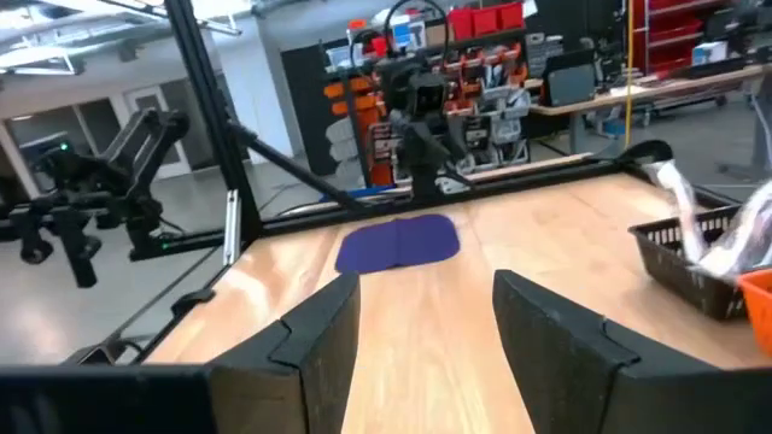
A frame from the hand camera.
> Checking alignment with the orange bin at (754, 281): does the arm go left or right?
Right.
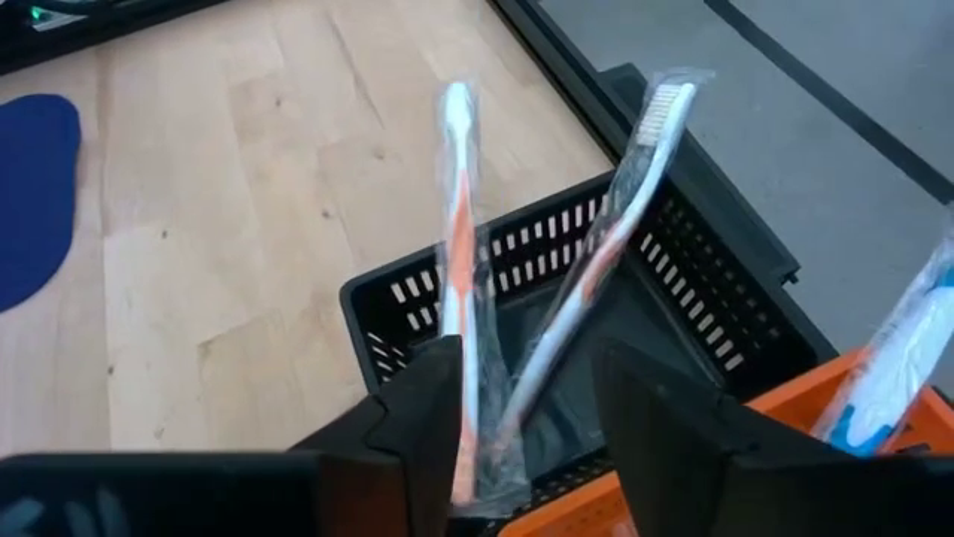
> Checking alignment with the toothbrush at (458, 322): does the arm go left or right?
Left.
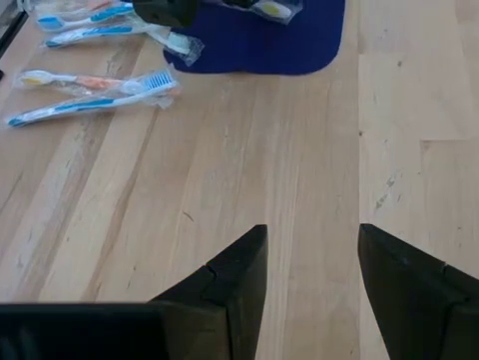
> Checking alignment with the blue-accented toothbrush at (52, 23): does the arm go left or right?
Left.
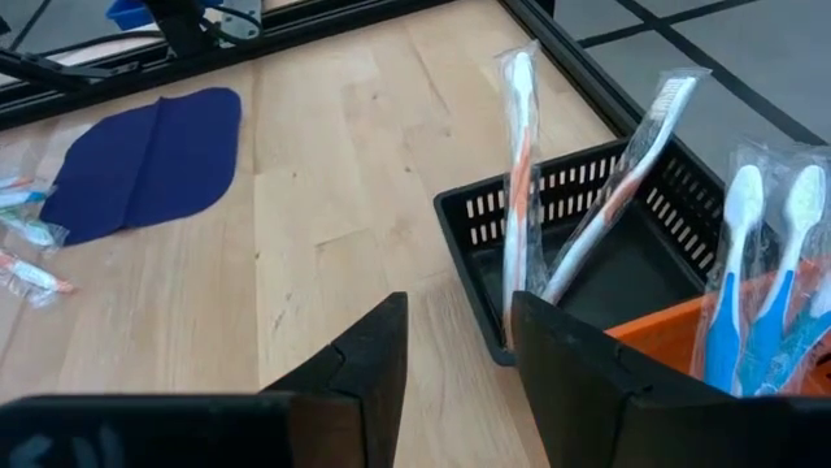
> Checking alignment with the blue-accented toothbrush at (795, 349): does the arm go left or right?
Right.
